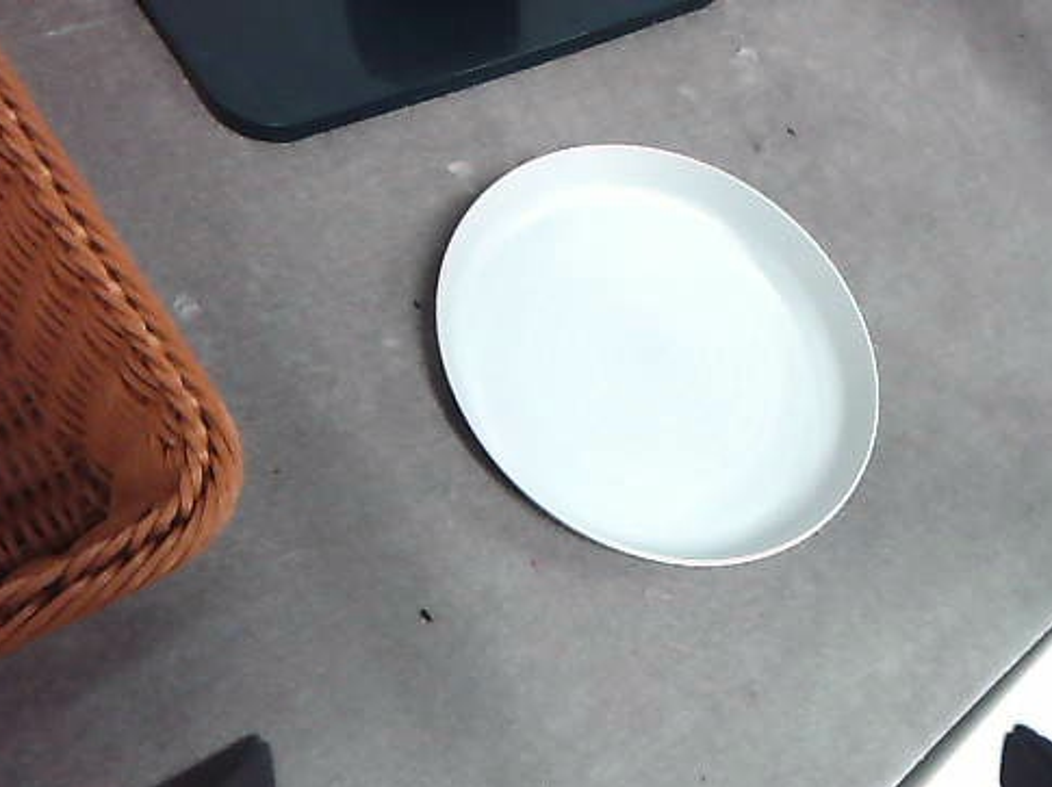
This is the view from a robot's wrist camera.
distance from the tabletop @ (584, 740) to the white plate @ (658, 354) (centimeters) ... 16.1
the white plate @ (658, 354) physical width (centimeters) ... 18.8
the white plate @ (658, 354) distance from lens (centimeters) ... 40.6
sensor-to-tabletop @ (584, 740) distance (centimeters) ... 34.2
